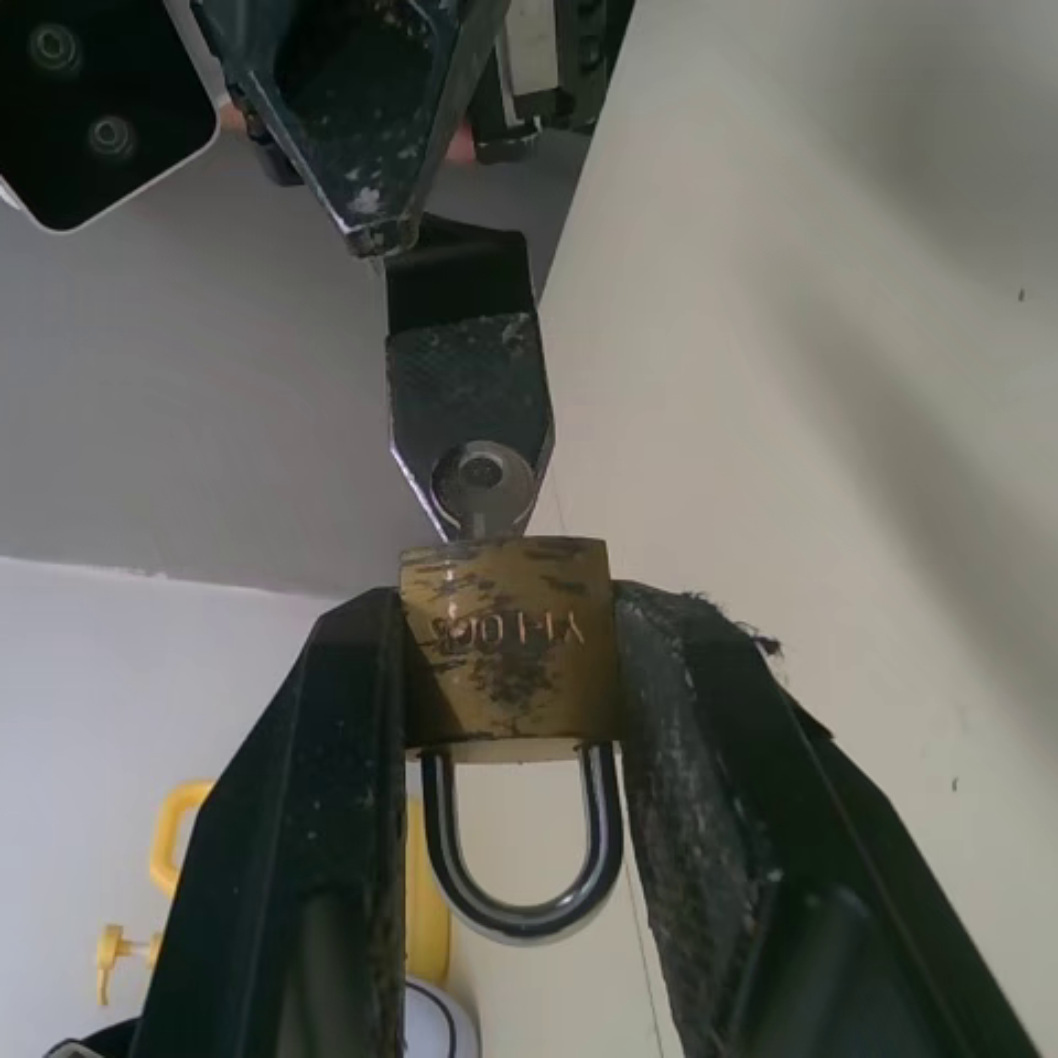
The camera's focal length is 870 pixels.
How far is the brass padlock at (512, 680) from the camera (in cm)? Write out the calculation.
Physical span ≈ 4.5 cm
Opposite edges: (508, 538), (522, 941)
Span in the image = sqrt((522 - 508)^2 + (941 - 538)^2) = 403 px
Distance from the camera = focal length * physical span / span in the image = 870 * 4.5 / 403 = 9.7 cm
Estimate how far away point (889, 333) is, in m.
0.230
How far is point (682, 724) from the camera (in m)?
0.072
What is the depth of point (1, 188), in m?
0.143
